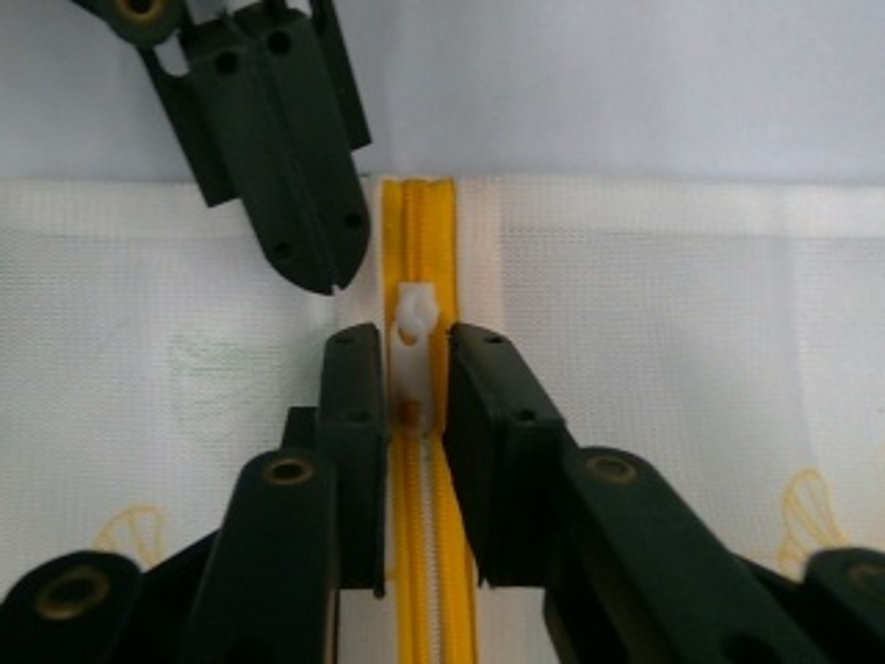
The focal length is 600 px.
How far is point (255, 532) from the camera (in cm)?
5.4
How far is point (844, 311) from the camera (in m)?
0.121
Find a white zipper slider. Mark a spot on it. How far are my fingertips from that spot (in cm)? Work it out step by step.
Where the fingertips would meet: pixel (408, 366), depth ≈ 11.2 cm
White zipper slider: pixel (416, 311), depth ≈ 9.9 cm
Forward = object depth − fingertip depth = 9.9 − 11.2 = -1.3 cm
Right of the fingertips ≈ 0.0 cm
Down from the fingertips ≈ -1.0 cm
Total distance = √(forward² + right² + down²) = √((-1.3)² + 0.0² + (-1.0)²) = 1.6 cm
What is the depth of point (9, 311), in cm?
10.9
